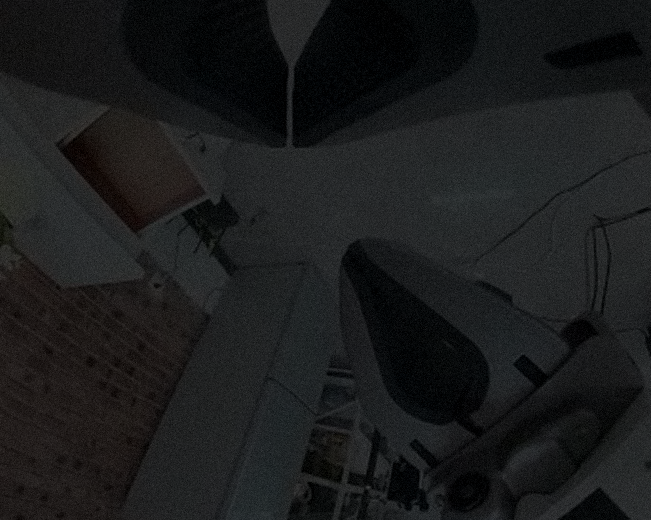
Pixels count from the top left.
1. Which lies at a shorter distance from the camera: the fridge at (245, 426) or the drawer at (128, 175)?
The drawer.
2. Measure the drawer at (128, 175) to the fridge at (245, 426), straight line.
98.4 centimetres.
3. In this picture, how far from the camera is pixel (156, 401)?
117.7 centimetres.
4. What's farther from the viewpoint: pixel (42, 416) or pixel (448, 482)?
Pixel (42, 416).
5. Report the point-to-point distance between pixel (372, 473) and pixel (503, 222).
156.0 centimetres.
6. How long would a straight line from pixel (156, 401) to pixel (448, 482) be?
151.8 centimetres.
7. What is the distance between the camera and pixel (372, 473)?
150.0 centimetres.
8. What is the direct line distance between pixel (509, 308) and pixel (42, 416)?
136.9 centimetres.
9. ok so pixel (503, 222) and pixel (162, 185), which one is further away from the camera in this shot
Pixel (503, 222).
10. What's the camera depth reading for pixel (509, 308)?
10.4 centimetres.
